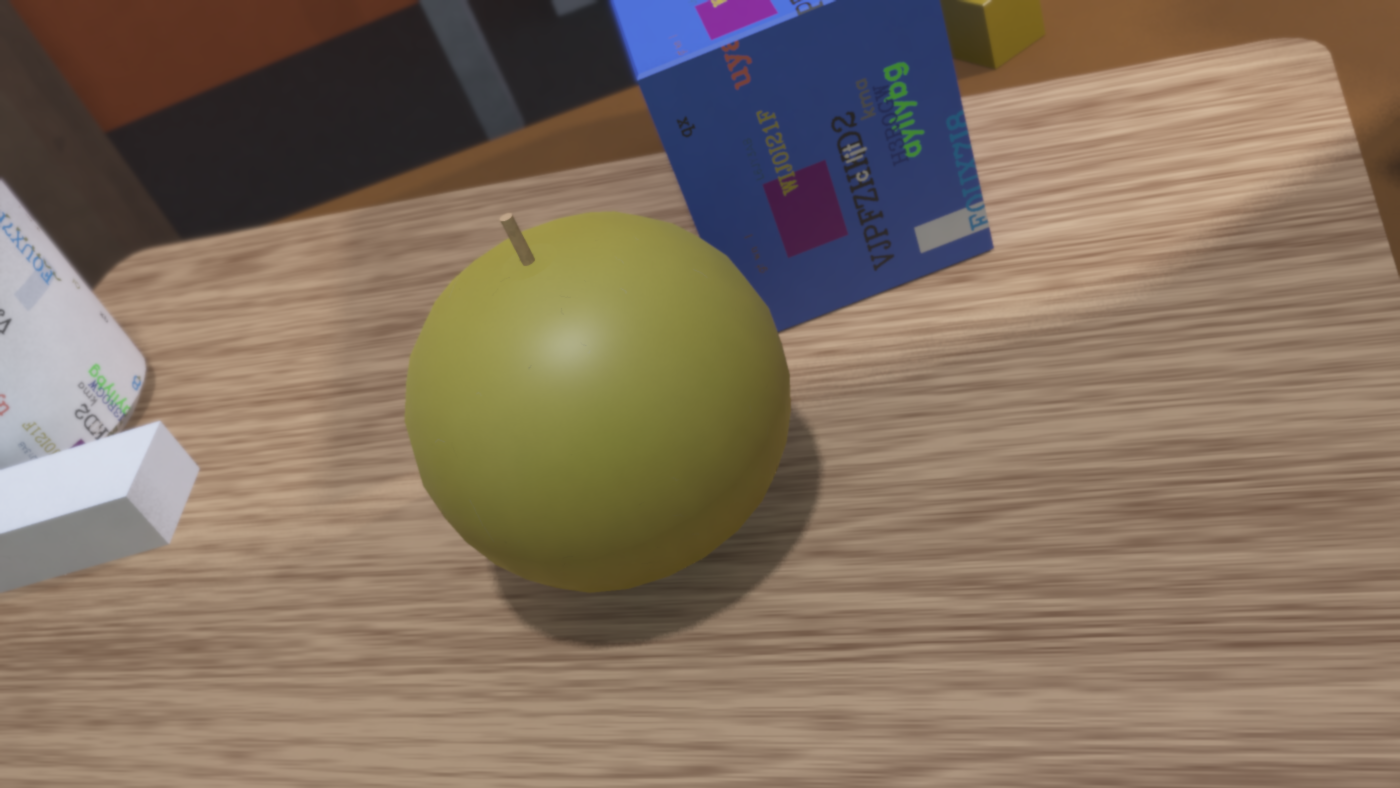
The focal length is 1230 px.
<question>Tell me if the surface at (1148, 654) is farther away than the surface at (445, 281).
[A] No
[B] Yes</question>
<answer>A</answer>
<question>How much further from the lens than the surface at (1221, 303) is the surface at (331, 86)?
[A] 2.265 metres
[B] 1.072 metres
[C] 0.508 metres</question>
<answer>A</answer>
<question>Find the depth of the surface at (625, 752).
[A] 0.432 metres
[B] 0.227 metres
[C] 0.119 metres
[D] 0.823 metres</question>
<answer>B</answer>
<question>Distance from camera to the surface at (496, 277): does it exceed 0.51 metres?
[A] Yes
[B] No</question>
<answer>B</answer>
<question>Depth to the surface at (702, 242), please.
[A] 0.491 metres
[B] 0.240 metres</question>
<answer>B</answer>
